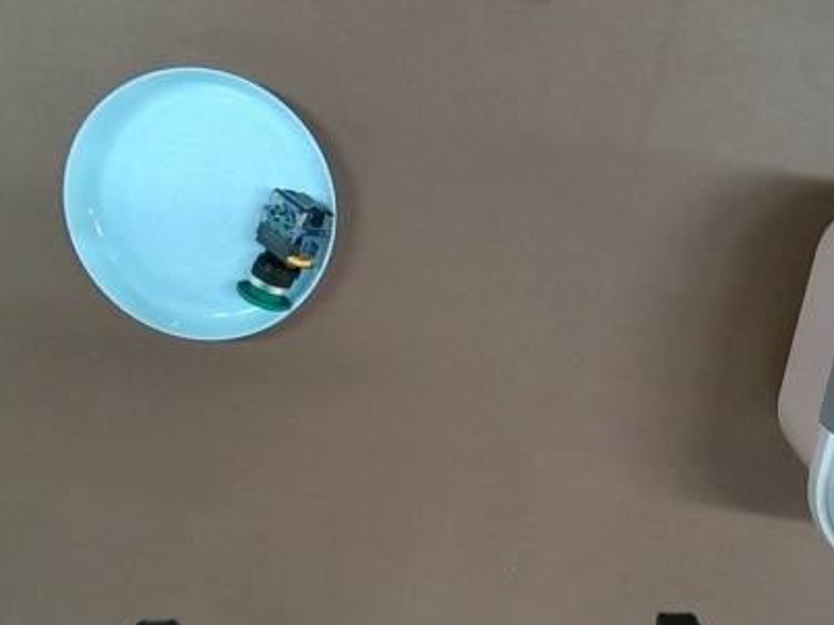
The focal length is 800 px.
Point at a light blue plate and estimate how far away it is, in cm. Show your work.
Pixel: (181, 158)
Endpoints: (134, 315), (258, 88)
Size in pixels = sqrt((258 - 134)^2 + (315 - 88)^2) = 259 px
True size ≈ 18.2 cm
Distance from the camera = focal length * true size / size in pixels = 800 * 18.2 / 259 = 56.2 cm
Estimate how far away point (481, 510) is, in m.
0.622
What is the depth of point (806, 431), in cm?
50.9
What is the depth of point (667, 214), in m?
0.564
